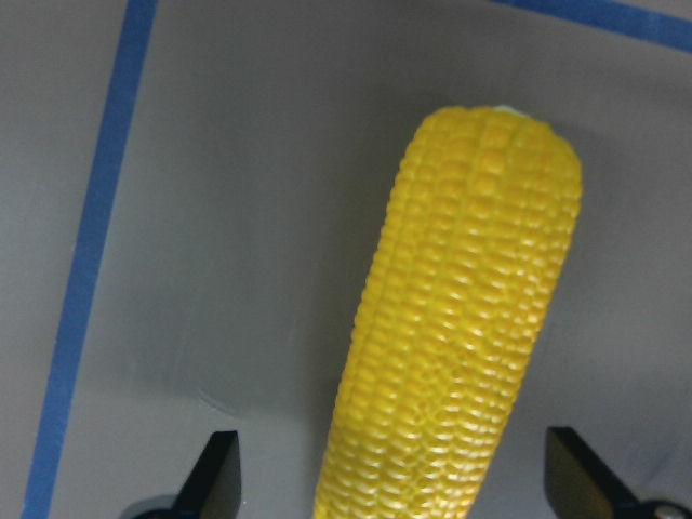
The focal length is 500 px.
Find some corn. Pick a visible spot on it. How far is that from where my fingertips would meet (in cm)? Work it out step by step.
Where the fingertips would meet: at (387, 440), depth: about 16.0 cm
Corn: at (483, 205), depth: about 12.4 cm
Forward = object depth - fingertip depth = 12.4 - 16.0 = -3.6 cm
Right of the fingertips: about 2.1 cm
Down from the fingertips: about -7.2 cm
Straight-line distance = sqrt(forward^2 + right^2 + down^2) = sqrt((-3.6)^2 + 2.1^2 + (-7.2)^2) = 8.3 cm
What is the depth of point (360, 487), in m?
0.135
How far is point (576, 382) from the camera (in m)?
0.171
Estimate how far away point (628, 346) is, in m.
0.169
